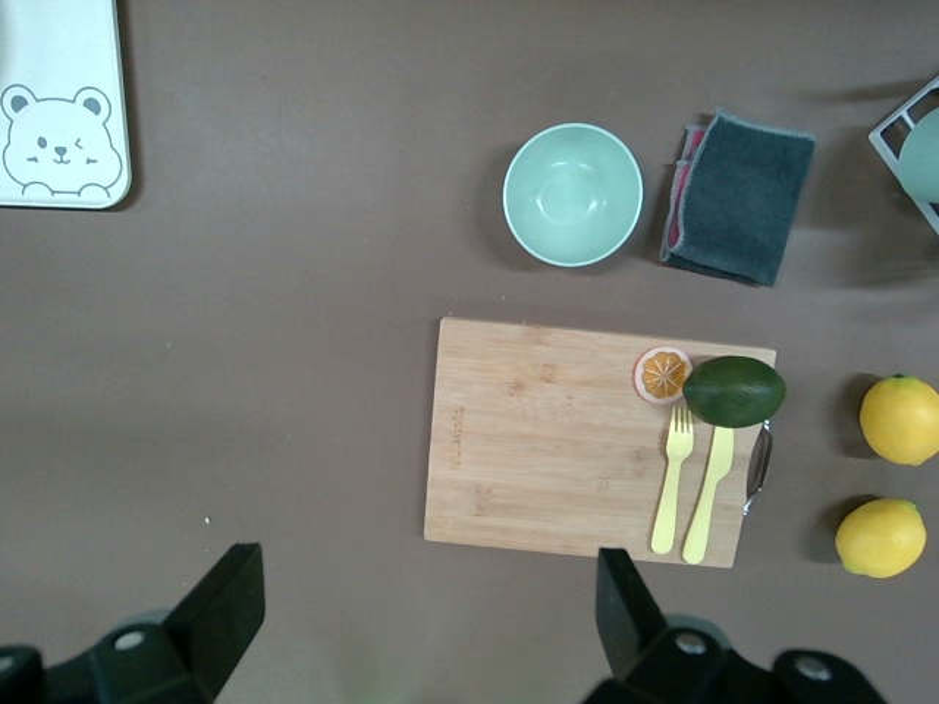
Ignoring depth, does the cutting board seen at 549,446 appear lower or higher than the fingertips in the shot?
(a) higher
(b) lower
a
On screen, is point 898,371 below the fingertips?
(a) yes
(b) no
b
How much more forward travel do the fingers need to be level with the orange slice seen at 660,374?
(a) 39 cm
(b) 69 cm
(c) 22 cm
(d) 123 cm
a
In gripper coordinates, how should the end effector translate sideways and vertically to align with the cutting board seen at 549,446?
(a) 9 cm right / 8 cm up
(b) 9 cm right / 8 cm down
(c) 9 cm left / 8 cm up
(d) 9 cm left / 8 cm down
b
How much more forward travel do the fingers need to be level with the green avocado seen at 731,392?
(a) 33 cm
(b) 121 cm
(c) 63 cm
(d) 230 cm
a
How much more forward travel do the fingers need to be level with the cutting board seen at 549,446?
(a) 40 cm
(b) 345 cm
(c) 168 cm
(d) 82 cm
a
